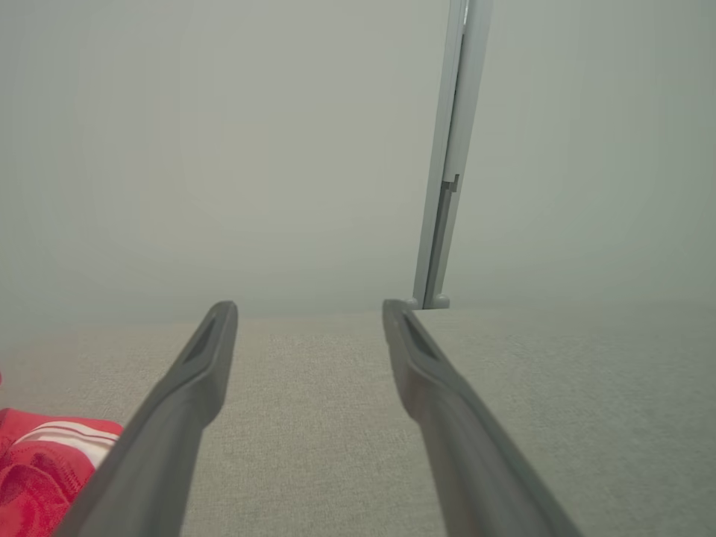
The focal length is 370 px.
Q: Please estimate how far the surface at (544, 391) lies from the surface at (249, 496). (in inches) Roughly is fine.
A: 11 in
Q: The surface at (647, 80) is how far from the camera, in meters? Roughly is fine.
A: 0.76 m
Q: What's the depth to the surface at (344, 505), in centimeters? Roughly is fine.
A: 23 cm
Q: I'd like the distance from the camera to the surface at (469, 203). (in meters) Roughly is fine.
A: 0.79 m
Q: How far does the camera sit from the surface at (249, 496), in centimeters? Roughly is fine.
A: 23 cm
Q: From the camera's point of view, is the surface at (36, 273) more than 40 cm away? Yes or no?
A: Yes
